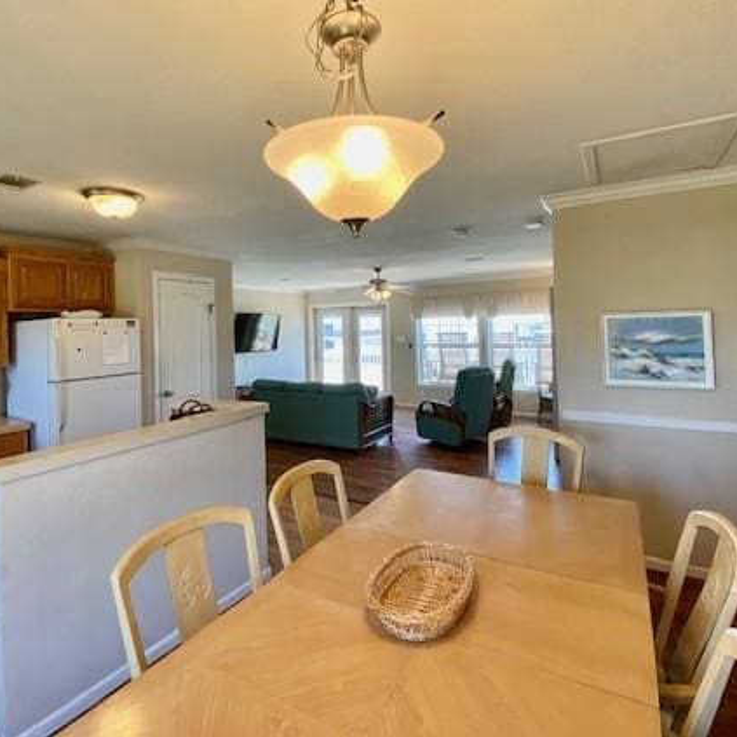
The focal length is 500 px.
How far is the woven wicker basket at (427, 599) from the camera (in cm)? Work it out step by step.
Edges: (365, 590), (474, 590)
Physical span ≈ 30.0 cm
Span in pixels = 474 - 365 = 109 px
Distance = focal length · physical span / span in pixels = 500 · 30.0 / 109 = 137.6 cm
